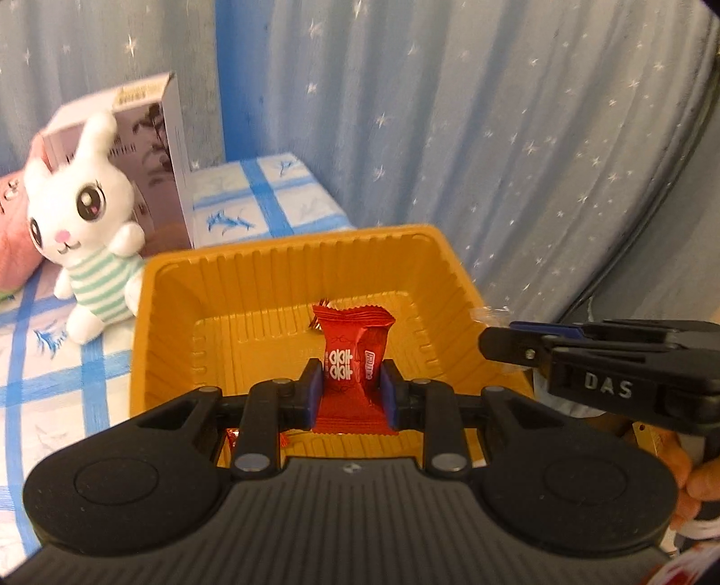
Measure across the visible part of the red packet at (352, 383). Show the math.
True span ~ 5.7 cm
Opposite edges: (352, 433), (353, 307)
Span in the image = sqrt((353 - 352)**2 + (433 - 307)**2) = 126 px
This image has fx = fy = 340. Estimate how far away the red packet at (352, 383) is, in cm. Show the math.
Depth = focal length * true span / span in the image = 340 * 5.7 / 126 = 15.4 cm
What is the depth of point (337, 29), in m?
0.390
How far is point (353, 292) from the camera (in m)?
0.332
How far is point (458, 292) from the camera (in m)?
0.281
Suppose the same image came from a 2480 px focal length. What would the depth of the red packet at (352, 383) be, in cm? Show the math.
Depth = focal length * true span / span in the image = 2480 * 5.7 / 126 = 112.2 cm
